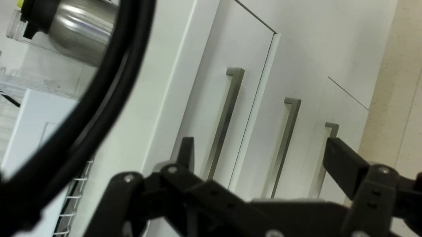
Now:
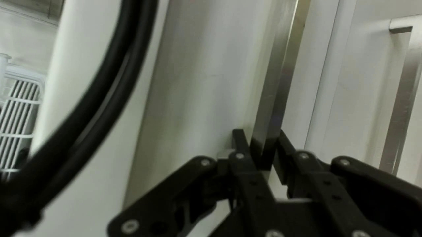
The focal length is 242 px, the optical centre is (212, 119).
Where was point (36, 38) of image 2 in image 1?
[64, 67]
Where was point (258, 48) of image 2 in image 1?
[214, 113]
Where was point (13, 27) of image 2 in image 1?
[49, 59]
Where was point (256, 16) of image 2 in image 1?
[213, 100]
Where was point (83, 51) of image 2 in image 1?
[151, 119]
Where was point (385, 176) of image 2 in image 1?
on the gripper
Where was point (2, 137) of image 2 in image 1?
hidden
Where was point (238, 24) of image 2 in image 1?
[205, 104]
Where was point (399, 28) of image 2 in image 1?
[287, 99]
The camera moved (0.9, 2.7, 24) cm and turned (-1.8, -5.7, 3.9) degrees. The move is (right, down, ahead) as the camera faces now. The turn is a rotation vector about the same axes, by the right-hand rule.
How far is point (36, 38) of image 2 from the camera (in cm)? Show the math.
Match in image 1: (64, 67)
Lens distortion: small
Without the rotation = (64, 67) rotated by (1.8, 5.7, -3.9) degrees = (91, 71)
Disparity in x = 91 − 36 = 55 px
Pixels from centre = 91 − 212 = -121 px
Depth = (focal length × move right − pixels from centre × move ahead) / disparity = (242 × 0.9 − (-121) × 24) / 55 = (217.8 − (-2904)) / 55 = 3121.8 / 55 = 56.8 cm
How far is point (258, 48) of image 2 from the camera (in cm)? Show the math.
Match in image 1: (214, 113)
Lens distortion: small
Without the rotation = (214, 113) rotated by (1.8, 5.7, -3.9) degrees = (238, 104)
Disparity in y = 104 − 48 = 56 px
Pixels from centre = 104 − 119 = -15 px
Depth = (focal length × move down − pixels from centre × move ahead) / disparity = (242 × 2.7 − (-15) × 24) / 56 = (653.4 − (-360)) / 56 = 1013.4 / 56 = 18.1 cm
